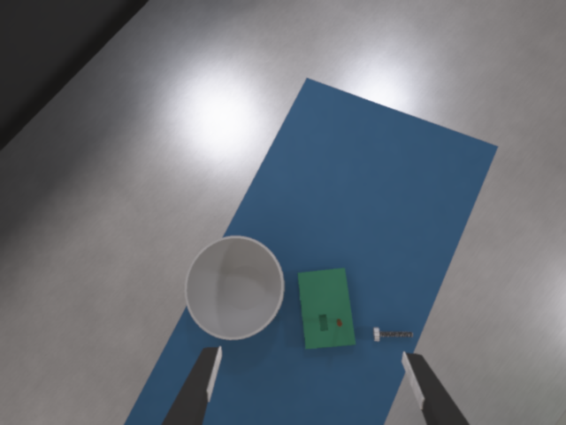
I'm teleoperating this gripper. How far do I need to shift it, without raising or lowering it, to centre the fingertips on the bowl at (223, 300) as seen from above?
99 mm

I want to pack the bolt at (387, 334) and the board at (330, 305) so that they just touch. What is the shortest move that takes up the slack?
20 mm

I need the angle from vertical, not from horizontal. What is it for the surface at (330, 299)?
90°

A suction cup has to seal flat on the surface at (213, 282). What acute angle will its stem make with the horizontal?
44°

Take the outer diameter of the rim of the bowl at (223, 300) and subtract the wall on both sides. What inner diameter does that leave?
101 mm

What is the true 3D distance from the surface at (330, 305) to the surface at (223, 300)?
125 mm

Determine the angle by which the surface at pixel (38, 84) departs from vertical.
0°

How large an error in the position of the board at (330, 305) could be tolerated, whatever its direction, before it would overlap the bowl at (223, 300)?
20 mm

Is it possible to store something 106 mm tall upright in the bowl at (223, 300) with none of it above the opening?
No

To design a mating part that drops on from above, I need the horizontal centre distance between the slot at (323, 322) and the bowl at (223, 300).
99 mm

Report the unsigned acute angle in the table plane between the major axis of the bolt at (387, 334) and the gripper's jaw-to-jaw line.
2°

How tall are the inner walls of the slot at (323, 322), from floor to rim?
4 mm

